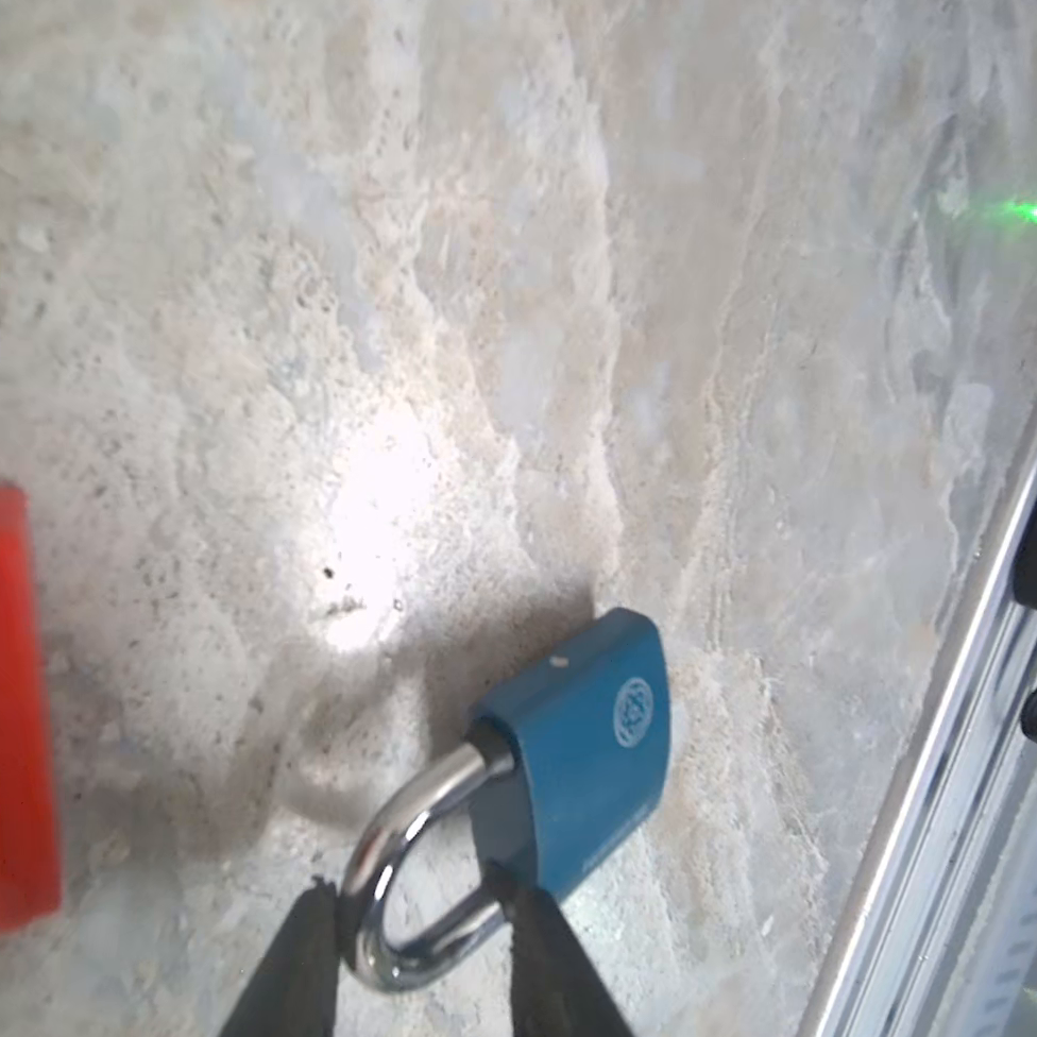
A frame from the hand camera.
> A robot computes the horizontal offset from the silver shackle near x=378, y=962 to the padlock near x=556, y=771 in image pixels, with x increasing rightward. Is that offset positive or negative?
positive
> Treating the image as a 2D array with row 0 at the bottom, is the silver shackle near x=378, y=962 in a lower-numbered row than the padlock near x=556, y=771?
yes
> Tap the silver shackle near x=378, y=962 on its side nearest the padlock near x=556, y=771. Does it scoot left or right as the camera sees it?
left
